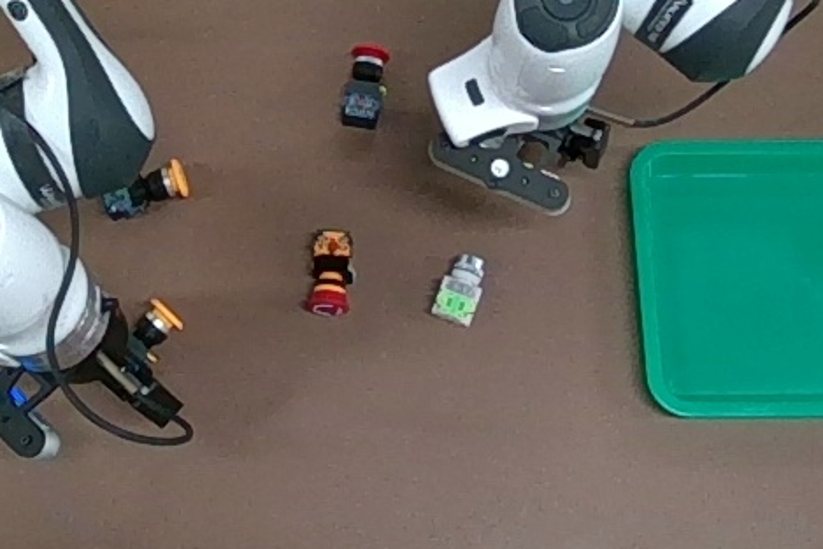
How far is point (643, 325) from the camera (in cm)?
105.8
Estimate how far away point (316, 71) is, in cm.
115.5
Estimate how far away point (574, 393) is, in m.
1.051
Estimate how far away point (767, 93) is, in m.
1.147
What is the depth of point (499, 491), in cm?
102.4
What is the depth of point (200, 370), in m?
1.058
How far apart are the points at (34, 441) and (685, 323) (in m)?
0.595
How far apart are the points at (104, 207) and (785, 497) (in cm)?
67.9
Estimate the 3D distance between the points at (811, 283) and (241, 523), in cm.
57.7
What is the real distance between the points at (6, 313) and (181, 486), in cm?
34.7
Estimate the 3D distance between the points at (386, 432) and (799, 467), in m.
0.371
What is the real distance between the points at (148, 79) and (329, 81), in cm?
18.2
